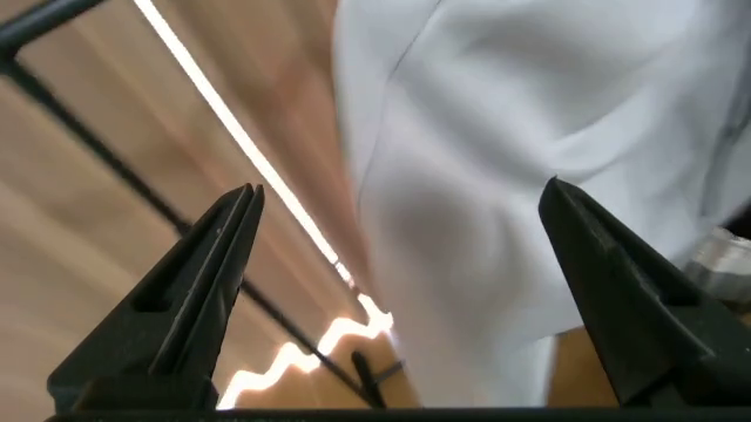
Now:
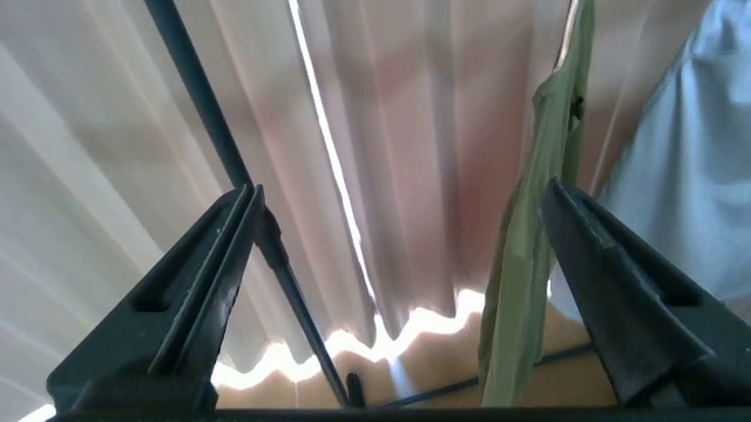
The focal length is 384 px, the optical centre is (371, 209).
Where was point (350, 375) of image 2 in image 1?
[353, 354]
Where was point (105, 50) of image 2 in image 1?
[42, 134]
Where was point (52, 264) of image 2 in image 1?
[59, 320]
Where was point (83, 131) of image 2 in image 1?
[48, 203]
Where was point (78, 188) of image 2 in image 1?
[59, 250]
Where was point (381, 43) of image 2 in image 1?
[268, 65]
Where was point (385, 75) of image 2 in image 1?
[282, 89]
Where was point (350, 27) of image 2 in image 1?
[236, 60]
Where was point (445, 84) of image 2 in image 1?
[337, 82]
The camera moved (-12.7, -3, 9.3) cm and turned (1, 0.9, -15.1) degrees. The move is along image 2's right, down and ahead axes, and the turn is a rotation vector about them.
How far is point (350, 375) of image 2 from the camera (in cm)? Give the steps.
Same point in image 1: (353, 354)
Lens distortion: small
With the camera's turn undone = (353, 354) rotated by (-1, -0.9, 15.1) degrees = (309, 351)
Shift in x = 309 − 350 = -41 px
Pixels from centre = 309 − 371 = -62 px
Depth = (focal length × move right − pixels from centre × move ahead) / shift = (384 × (-12.7) − (-62) × 9.3) / (-41) = (-4876.8 − (-576.6)) / (-41) = -4300.2 / (-41) = 104.9 cm
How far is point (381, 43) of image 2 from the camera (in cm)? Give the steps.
Same point in image 1: (268, 65)
Lens distortion: small
With the camera's turn undone = (268, 65) rotated by (-1, -0.9, 15.1) degrees = (302, 50)
Shift in x = 302 − 381 = -79 px
Pixels from centre = 302 − 371 = -69 px
Depth = (focal length × move right − pixels from centre × move ahead) / shift = (384 × (-12.7) − (-69) × 9.3) / (-79) = (-4876.8 − (-641.7)) / (-79) = -4235.1 / (-79) = 53.6 cm
